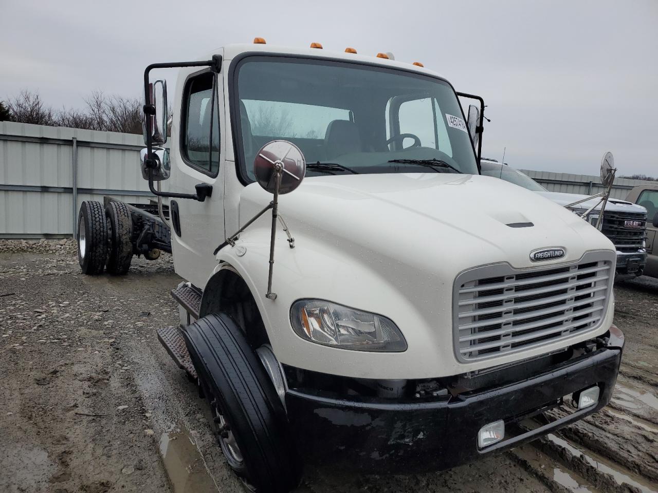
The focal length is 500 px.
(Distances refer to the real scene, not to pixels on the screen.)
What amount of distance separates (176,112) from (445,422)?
306 cm

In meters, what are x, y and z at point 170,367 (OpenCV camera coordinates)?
(-1.34, 1.03, 4.27)

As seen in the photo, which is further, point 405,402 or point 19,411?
point 19,411

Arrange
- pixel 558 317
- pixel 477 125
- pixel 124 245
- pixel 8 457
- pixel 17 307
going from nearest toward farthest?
pixel 558 317, pixel 8 457, pixel 477 125, pixel 17 307, pixel 124 245

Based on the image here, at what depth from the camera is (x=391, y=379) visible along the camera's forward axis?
196 cm

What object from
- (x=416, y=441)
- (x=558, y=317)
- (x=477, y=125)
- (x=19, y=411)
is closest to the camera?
(x=416, y=441)

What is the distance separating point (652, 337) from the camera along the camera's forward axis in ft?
18.8

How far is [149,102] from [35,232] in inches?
388

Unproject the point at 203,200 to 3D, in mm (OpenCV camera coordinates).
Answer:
(-820, -300, 3291)

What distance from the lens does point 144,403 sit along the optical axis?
3.57 metres

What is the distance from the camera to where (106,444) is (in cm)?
302

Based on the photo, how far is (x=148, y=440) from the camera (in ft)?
10.2

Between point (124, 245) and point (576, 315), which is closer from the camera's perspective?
point (576, 315)

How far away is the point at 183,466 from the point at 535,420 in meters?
2.19

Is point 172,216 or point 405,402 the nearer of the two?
point 405,402

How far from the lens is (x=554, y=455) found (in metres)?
2.99

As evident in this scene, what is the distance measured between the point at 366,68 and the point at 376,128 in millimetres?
456

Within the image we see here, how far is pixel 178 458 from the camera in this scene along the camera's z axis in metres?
2.91

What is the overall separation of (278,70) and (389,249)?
1625 mm

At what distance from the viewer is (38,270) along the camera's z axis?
8.02 metres

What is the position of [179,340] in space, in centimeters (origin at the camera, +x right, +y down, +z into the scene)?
(-111, 70, 376)

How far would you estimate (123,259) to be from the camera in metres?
7.45

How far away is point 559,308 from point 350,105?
71.3 inches
